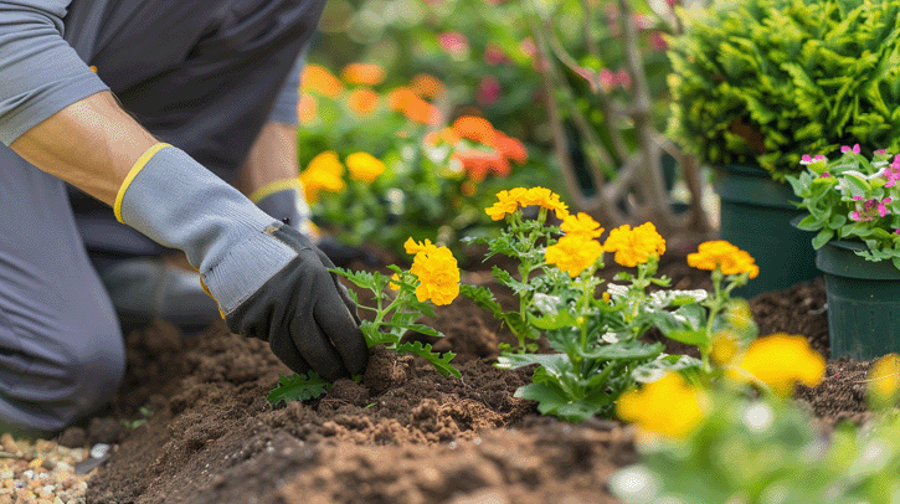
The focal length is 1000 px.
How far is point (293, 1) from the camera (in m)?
1.084
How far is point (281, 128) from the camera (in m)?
1.317
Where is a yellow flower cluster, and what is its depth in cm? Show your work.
Location: (780, 363)
Edge pixels: (731, 361), (824, 364)
Apparent size = sqrt((824 - 731)^2 + (364 - 361)^2) = 93 px
Physical size: about 5.0 cm
Depth = focal length * physical size / apparent size = 1000 * 5.0 / 93 = 53.8 cm
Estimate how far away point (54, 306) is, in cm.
100.3
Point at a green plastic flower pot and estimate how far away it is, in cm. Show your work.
Location: (764, 227)
Edge pixels: (731, 165), (793, 284)
Apparent size = sqrt((793 - 731)^2 + (284 - 165)^2) = 134 px
Physical size: about 14.0 cm
Depth = focal length * physical size / apparent size = 1000 * 14.0 / 134 = 104.5 cm
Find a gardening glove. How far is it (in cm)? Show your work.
Location: (246, 263)
Edge pixels: (137, 164), (363, 368)
Apparent size = sqrt((363 - 137)^2 + (368 - 164)^2) = 304 px
Physical size: about 24.3 cm
Depth = focal length * physical size / apparent size = 1000 * 24.3 / 304 = 79.9 cm
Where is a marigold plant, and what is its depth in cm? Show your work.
Location: (590, 314)
Edge pixels: (476, 240), (714, 376)
Apparent size = sqrt((714 - 476)^2 + (376 - 240)^2) = 274 px
Physical size: about 20.0 cm
Depth = focal length * physical size / apparent size = 1000 * 20.0 / 274 = 73.0 cm
